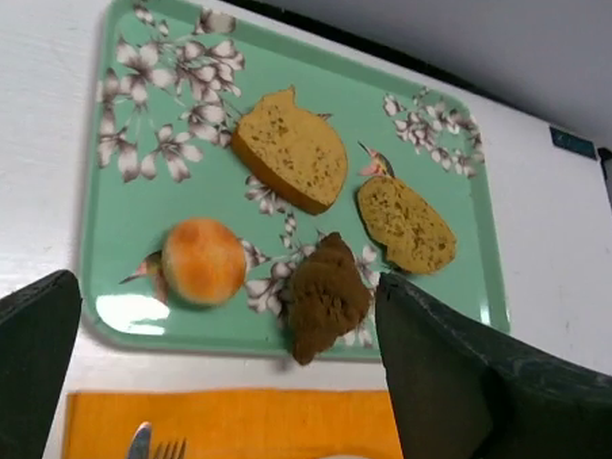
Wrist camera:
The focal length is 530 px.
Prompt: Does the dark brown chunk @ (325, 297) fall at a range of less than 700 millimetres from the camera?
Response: yes

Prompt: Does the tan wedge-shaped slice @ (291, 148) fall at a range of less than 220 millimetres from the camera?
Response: no

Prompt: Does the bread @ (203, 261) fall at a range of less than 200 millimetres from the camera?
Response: no

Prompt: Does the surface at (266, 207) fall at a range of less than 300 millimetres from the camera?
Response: no

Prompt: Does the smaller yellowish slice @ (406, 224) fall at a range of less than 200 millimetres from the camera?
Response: no

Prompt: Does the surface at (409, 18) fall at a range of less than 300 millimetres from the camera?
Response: no

